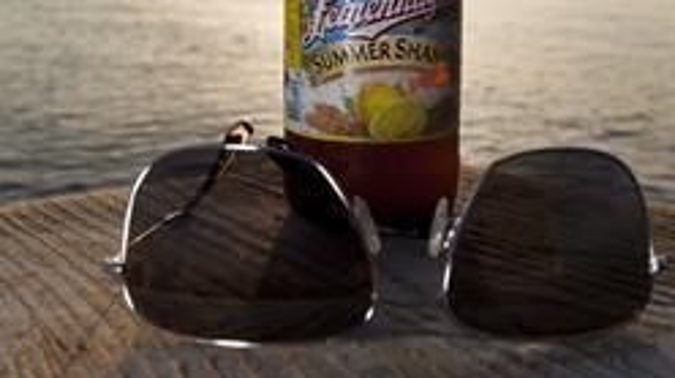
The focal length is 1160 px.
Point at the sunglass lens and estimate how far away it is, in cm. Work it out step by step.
Location: (243, 256)
Edges: (132, 229), (371, 289)
Size in pixels = √((371 - 132)² + (289 - 229)²) = 246 px
Real size ≈ 6.4 cm
Depth = focal length × real size / size in pixels = 1160 × 6.4 / 246 = 30.2 cm
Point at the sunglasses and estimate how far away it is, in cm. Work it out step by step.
Location: (325, 243)
Edges: (123, 243), (662, 259)
Size in pixels = √((662 - 123)² + (259 - 243)²) = 539 px
Real size ≈ 14.3 cm
Depth = focal length × real size / size in pixels = 1160 × 14.3 / 539 = 30.8 cm
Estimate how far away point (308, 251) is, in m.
0.302
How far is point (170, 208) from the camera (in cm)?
32.3
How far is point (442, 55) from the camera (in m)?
0.353
